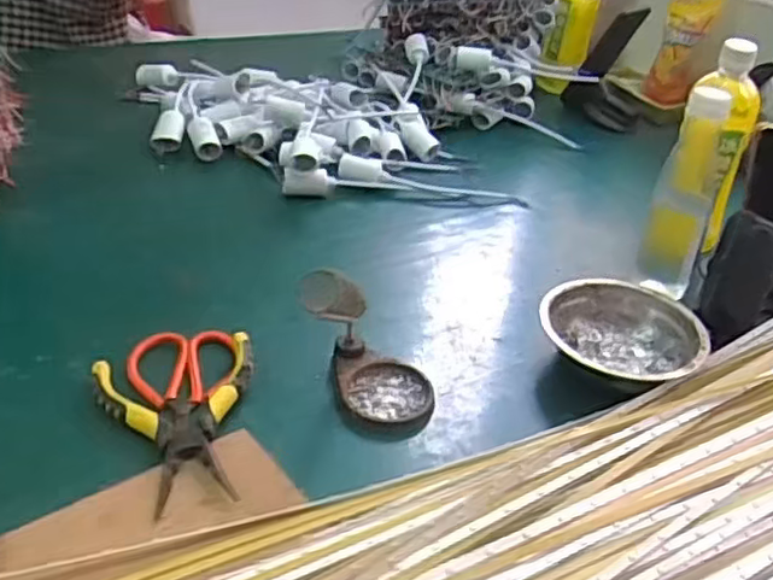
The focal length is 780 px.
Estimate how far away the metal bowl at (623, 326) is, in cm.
62.7
